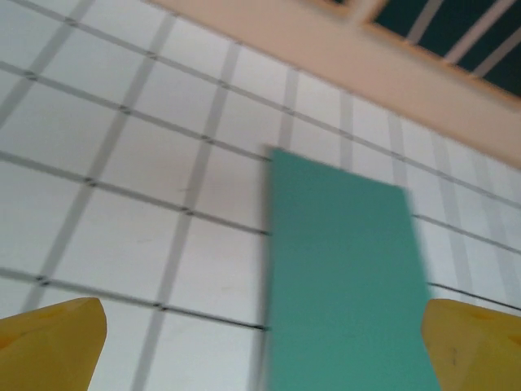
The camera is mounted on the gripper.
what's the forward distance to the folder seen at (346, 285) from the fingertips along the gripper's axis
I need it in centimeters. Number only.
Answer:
22.4
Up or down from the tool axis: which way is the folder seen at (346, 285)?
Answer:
down
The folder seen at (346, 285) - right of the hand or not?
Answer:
yes
